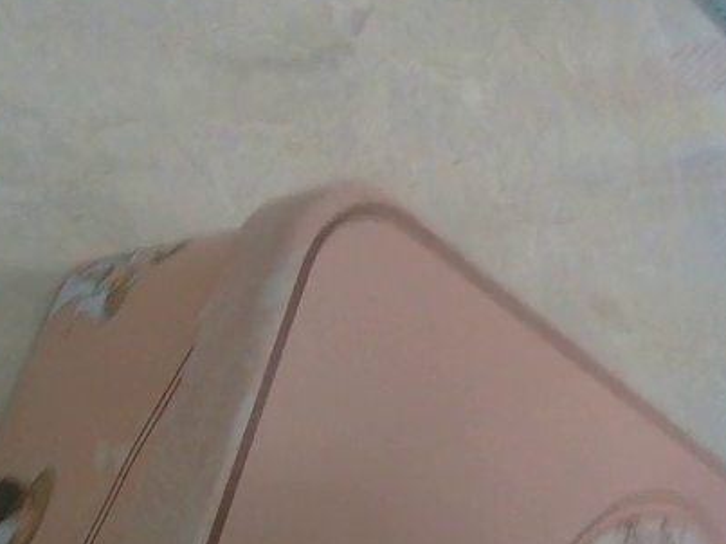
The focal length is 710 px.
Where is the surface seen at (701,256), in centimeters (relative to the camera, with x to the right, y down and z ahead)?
(18.4, -0.8, 39.0)

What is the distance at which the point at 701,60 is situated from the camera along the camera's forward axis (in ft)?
1.328

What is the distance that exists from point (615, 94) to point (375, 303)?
276mm

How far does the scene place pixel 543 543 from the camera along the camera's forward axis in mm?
119

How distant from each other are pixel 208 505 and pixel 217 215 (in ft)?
0.370

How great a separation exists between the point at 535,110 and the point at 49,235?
19.9 cm

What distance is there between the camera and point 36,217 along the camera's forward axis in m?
0.149

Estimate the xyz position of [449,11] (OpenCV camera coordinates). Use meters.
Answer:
(0.030, -0.090, 0.252)

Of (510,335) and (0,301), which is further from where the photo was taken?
(0,301)

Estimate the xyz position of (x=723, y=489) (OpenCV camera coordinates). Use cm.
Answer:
(8.8, 5.3, 17.2)

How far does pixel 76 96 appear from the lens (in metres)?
0.157

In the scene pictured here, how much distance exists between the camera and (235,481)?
0.079 meters

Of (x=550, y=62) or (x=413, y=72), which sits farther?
(x=550, y=62)

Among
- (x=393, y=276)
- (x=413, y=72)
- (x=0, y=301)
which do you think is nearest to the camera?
(x=393, y=276)

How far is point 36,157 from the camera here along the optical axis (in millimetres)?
150

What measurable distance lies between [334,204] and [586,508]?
78mm

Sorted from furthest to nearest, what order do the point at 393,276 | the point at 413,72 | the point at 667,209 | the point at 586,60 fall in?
the point at 667,209 > the point at 586,60 > the point at 413,72 > the point at 393,276

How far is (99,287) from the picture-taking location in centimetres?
13.7

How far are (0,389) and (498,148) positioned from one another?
0.190 m

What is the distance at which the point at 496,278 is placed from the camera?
26.0cm

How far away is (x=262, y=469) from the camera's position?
0.267ft

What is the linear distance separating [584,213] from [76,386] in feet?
0.788

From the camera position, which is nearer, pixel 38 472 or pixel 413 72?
pixel 38 472
